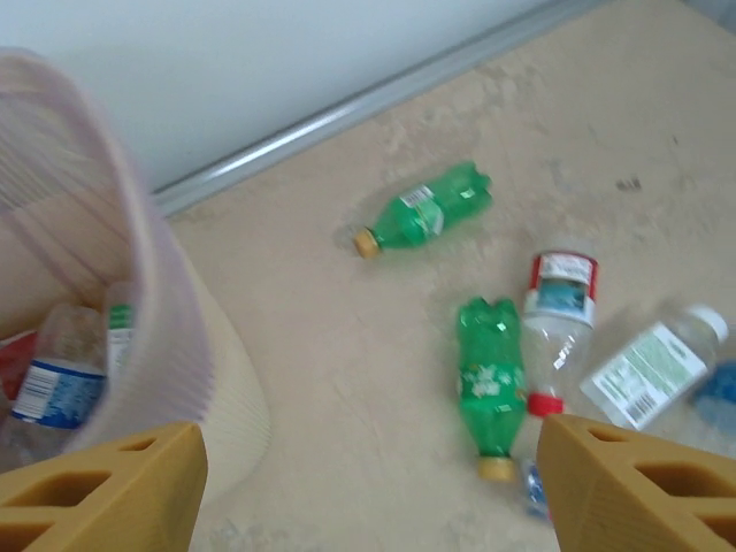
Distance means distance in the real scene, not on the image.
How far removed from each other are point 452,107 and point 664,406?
430 mm

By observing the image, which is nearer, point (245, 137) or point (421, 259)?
point (421, 259)

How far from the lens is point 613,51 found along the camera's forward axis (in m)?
0.639

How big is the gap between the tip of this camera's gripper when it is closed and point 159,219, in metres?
0.164

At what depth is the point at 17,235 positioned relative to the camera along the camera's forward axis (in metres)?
0.326

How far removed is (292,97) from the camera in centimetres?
64.0

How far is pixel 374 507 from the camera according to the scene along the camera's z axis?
1.309 ft

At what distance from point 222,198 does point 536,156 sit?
1.304ft

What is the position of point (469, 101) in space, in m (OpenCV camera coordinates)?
(0.145, -0.234, 0.609)

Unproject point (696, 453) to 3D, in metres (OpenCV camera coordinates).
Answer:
(0.053, 0.029, 0.071)

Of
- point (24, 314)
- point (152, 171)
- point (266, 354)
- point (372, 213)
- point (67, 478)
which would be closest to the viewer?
point (67, 478)

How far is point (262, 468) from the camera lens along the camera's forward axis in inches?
16.44

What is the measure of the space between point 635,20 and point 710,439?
1.968ft

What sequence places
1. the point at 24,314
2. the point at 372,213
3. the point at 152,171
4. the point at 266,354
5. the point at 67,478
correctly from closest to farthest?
the point at 67,478 → the point at 24,314 → the point at 266,354 → the point at 372,213 → the point at 152,171

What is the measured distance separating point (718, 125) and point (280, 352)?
2.021 feet

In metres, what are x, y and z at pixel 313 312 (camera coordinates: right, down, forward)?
(-0.054, 0.042, 0.485)

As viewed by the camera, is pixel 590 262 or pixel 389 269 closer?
pixel 590 262

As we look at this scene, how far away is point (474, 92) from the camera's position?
61.7 cm

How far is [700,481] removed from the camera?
0.068 meters

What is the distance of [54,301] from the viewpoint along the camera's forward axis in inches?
15.34

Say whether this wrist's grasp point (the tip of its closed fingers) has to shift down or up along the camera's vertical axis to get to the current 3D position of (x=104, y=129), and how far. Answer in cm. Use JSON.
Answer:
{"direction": "up", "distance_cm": 10.1}

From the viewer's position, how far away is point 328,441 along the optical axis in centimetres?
42.6

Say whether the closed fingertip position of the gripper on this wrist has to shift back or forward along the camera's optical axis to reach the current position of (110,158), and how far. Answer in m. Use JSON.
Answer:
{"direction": "forward", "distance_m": 0.106}

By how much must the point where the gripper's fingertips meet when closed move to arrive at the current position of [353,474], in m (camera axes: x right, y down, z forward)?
(-0.010, 0.151, 0.318)

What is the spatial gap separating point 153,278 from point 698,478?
0.564ft

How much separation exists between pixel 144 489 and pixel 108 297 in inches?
12.14

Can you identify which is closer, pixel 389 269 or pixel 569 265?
pixel 569 265
